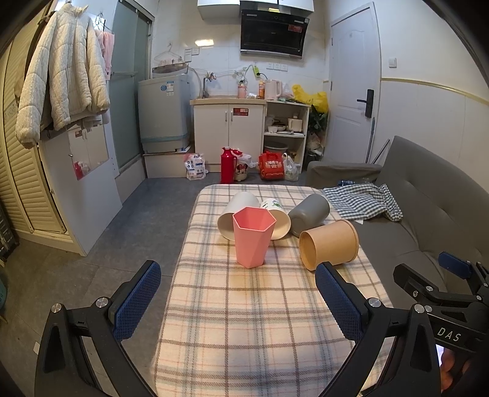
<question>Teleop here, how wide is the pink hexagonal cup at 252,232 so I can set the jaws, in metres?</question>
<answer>Around 0.057m.</answer>
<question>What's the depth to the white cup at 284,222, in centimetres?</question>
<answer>Around 37.6cm.</answer>
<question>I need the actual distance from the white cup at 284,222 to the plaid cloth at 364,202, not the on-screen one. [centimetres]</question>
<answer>Around 74.2cm.</answer>
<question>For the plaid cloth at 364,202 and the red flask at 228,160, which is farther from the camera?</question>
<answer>The red flask.</answer>
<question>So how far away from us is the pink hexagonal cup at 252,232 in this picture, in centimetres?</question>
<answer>Around 27.4cm.</answer>
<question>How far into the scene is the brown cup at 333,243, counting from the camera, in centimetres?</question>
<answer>Around 28.3cm.</answer>
